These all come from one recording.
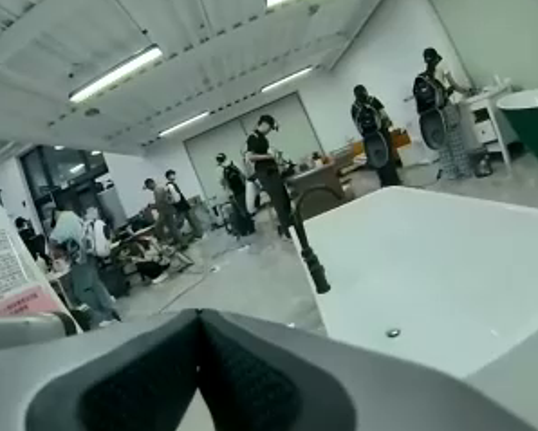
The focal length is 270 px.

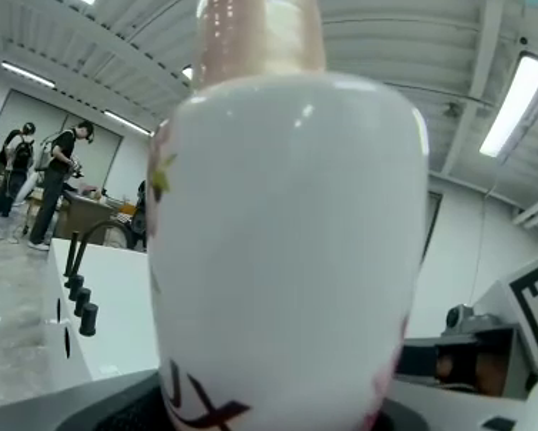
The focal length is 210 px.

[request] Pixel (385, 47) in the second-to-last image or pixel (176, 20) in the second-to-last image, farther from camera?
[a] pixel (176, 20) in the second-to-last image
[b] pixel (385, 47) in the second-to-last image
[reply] [b]
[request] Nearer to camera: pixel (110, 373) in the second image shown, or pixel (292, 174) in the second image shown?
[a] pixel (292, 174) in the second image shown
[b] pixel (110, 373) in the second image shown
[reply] [a]
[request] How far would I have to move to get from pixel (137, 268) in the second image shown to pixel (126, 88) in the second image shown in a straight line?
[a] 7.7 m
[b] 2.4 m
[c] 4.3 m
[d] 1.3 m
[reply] [c]
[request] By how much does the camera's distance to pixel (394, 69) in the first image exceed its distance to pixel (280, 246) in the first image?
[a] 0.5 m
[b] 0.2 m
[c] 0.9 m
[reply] [c]
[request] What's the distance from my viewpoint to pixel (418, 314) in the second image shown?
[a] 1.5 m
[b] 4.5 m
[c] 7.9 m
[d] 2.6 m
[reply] [d]
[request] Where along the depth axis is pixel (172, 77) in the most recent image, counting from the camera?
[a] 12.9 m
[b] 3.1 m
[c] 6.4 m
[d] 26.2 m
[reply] [b]
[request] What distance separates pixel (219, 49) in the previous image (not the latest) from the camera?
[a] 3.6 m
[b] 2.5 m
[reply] [a]
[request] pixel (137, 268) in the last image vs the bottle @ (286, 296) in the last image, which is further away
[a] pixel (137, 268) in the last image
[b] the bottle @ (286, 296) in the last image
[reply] [a]
